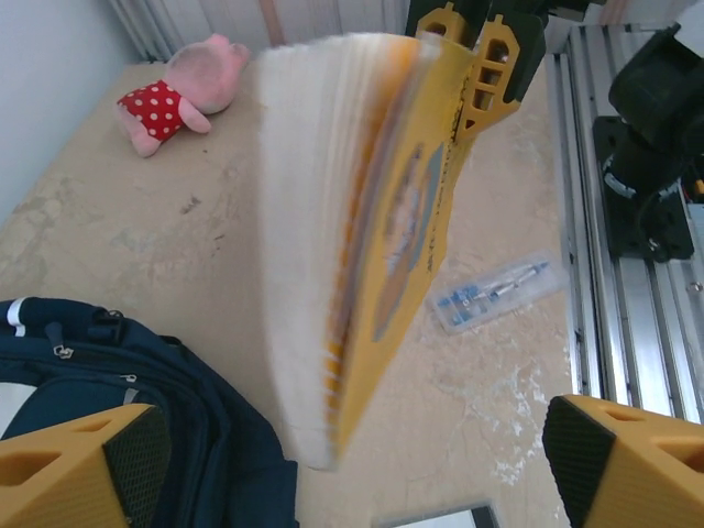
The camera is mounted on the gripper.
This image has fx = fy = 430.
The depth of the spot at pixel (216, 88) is 59.0 centimetres.
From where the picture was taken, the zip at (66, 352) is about 39.2 centimetres away.
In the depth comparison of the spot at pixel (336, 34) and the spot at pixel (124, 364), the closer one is the spot at pixel (124, 364).
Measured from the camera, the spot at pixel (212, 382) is 36.6 centimetres away.
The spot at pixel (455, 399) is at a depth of 36.4 centimetres.
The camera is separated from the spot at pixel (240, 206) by 52.8 centimetres.
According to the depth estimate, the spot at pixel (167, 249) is 50.7 centimetres from the camera.
